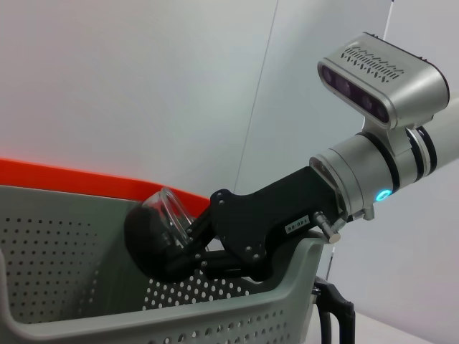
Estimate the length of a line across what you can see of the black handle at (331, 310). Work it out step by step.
Actual span: about 4.1 cm
Edge pixels: (318, 311), (353, 309)
Span in the image = sqrt((353 - 318)^2 + (311 - 309)^2) = 35 px
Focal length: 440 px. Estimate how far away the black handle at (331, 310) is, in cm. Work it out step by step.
Depth = focal length * actual span / span in the image = 440 * 4.1 / 35 = 51.5 cm
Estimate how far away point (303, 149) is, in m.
0.754
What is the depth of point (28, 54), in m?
0.388
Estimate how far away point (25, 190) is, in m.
0.404
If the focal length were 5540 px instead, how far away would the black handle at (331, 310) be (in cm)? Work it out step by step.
Depth = focal length * actual span / span in the image = 5540 * 4.1 / 35 = 649.0 cm
